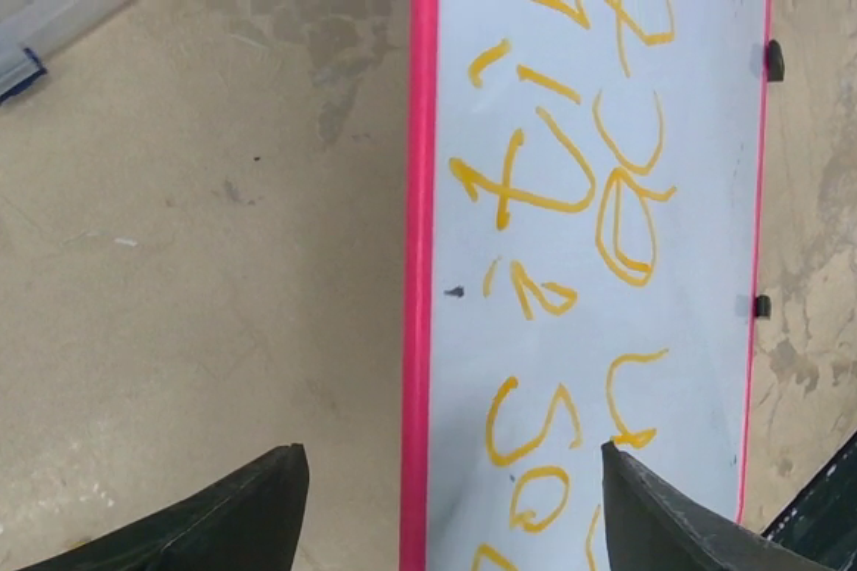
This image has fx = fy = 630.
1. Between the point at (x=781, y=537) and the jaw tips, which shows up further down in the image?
the point at (x=781, y=537)
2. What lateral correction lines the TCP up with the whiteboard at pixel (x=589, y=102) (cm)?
right by 4.4 centimeters
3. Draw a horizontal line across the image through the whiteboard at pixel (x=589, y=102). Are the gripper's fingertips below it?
yes
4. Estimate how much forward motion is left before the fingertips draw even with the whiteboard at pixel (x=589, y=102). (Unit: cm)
~12.6 centimeters
